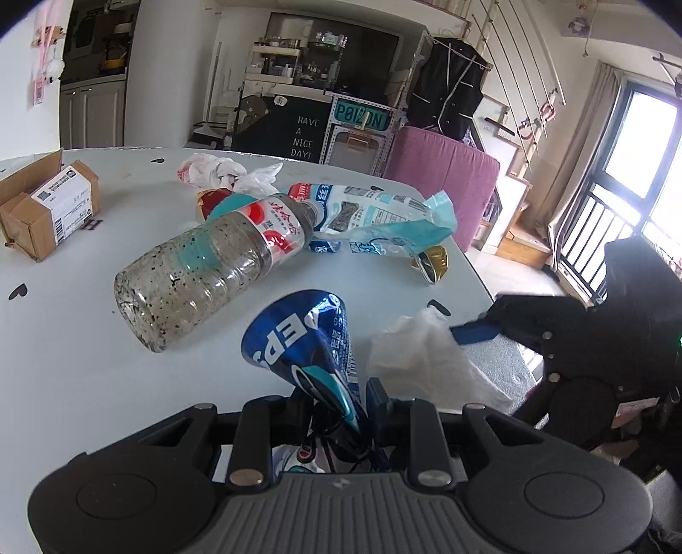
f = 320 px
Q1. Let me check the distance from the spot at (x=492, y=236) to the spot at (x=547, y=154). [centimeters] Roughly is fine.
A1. My estimate is 105 cm.

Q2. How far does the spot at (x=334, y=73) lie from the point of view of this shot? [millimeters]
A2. Around 1620 mm.

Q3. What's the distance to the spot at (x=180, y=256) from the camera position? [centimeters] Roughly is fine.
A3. The spot at (x=180, y=256) sits about 18 cm away.

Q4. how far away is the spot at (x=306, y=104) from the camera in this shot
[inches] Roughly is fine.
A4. The depth is 66 in.

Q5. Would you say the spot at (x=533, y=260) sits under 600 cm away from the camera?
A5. Yep

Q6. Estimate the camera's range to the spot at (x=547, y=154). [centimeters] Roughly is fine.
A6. Roughly 216 cm from the viewpoint.

